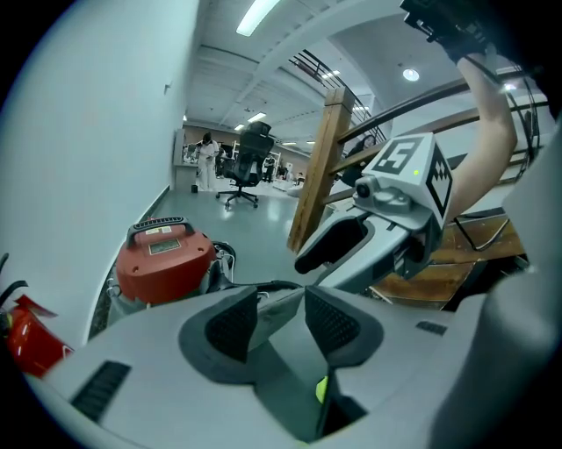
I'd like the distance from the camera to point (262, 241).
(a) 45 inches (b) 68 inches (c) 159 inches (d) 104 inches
a
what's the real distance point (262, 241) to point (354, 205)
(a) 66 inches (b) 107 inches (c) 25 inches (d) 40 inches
d
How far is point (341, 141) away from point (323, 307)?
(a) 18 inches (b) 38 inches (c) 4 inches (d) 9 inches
b
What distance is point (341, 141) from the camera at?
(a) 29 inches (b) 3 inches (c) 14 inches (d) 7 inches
a
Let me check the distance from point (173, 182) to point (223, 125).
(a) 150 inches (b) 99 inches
a
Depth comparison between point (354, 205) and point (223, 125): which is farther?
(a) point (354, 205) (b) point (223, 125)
b
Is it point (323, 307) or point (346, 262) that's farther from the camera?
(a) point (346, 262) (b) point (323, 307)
a
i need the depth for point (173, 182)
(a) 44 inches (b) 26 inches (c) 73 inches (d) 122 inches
c
